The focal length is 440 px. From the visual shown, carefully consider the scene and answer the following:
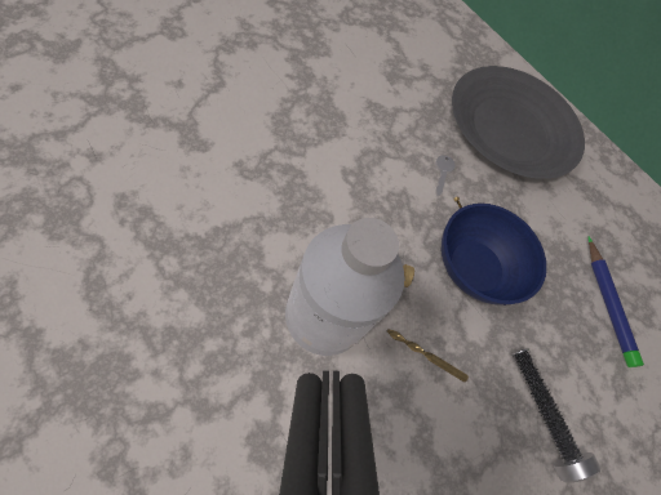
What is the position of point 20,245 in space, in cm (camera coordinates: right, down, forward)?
(-23.7, -0.1, 33.7)

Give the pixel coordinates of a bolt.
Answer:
(557, 428)

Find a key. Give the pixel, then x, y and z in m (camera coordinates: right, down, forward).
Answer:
[444, 169], at (0.117, -0.080, 0.453)

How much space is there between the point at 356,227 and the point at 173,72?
30.8 centimetres

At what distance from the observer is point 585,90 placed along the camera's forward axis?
1921 mm

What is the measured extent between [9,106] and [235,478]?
366 millimetres

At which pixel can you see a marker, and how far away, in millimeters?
(615, 308), 410 millimeters

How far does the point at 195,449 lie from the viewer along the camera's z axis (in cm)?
30.2

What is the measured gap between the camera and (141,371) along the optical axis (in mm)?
316

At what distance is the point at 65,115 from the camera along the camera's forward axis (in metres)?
0.395

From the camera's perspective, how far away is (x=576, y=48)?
2.047m

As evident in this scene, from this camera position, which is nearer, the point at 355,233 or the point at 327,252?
the point at 355,233

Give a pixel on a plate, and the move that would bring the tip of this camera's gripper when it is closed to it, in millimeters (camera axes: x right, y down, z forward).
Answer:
[518,121], offset (216, -185, 394)

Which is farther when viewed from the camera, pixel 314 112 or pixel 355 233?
pixel 314 112

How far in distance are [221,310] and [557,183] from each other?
0.379 metres

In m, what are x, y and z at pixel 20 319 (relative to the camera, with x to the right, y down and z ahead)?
(-0.222, 0.051, 0.315)

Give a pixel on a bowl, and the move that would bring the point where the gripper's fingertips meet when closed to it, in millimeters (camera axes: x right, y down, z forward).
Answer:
[493, 254], offset (155, -34, 306)

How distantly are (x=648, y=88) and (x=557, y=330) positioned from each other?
2.206 metres

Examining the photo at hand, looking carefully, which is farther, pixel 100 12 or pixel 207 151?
pixel 100 12

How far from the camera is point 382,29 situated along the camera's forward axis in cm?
53.6

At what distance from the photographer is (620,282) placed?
43.9 centimetres

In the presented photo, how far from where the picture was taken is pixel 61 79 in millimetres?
411

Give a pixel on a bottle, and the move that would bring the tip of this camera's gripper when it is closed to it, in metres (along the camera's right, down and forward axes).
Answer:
(345,286), offset (0.009, -0.018, 0.142)
